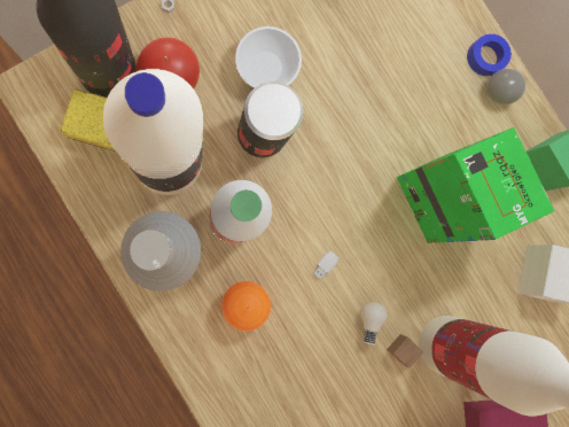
The range offset of the USB stick at pixel (326, 264) beyond the bottle at pixel (79, 15) is 9.0 inches.
The camera is separated from the spot at pixel (48, 75) by 27.5 inches.
Measured in 3D, the distance from the bottle at pixel (79, 15) to the spot at pixel (481, 72) is 21.0 inches.
